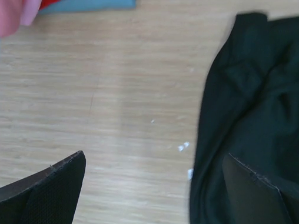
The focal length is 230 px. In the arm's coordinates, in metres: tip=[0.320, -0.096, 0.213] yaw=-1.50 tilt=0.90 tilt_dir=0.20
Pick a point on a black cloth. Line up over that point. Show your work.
Black cloth: pixel (278, 105)
Going straight down, the gripper lands at: (179, 144)
Gap right in the image ~ 0.140 m
Gap up in the image ~ 0.057 m
Image right, in the arm's axes = (cos(yaw), sin(yaw)) = (cos(-1.50), sin(-1.50)) = (0.071, -0.997)
Image up, in the arm's axes = (-sin(yaw), cos(yaw)) = (0.997, 0.071)
Move = gap right * image right + gap up * image up = 0.140 * (0.071, -0.997) + 0.057 * (0.997, 0.071) = (0.067, -0.136) m
Target = tip + move = (0.320, -0.096) + (0.067, -0.136) = (0.387, -0.232) m
Length of the move = sqrt(0.067**2 + (-0.136)**2) = 0.152 m
Lined up before the move (within 0.02 m)? 0.152 >= 0.02, so no
